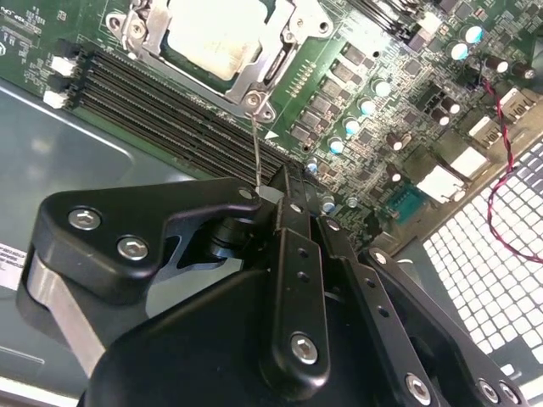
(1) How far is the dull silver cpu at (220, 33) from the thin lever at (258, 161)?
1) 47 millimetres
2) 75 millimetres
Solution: 2
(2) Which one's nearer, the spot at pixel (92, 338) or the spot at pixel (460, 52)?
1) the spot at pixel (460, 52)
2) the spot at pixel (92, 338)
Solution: 2
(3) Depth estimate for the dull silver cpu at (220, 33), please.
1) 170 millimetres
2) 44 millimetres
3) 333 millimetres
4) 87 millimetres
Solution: 1
